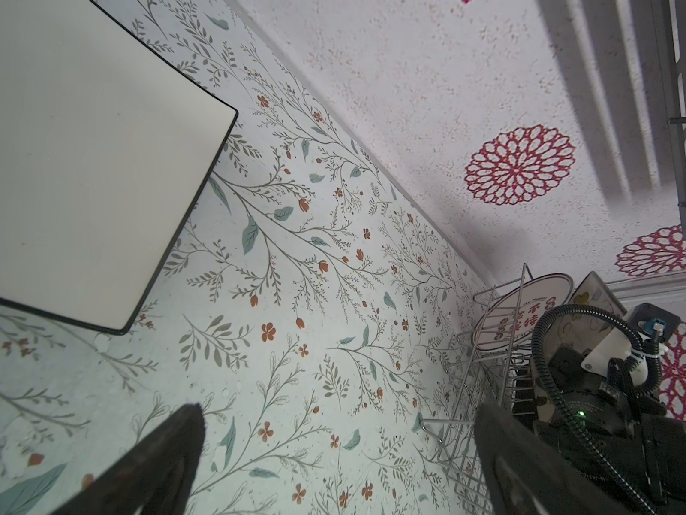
What is the distance between the camera and pixel (609, 56)? Reply in plain English.

Looks like 37.3cm.

If you measured from the camera, would pixel (358, 471) or pixel (266, 72) be closer? Reply in plain English.

Pixel (358, 471) is closer to the camera.

What's the distance to pixel (286, 127) from the camera position? Reply in plain English.

That's 36.7cm.

Which of pixel (575, 60) and pixel (487, 231) is at the front, depth-wise? Reply in plain English.

pixel (575, 60)

Work out how far pixel (545, 264) is from the camera's viewpoint. Reply in plain English.

Depth: 72.2cm.

What is the Euclidean distance between pixel (609, 56) and pixel (286, 127)? Reply in plain English.

My estimate is 42.4cm.

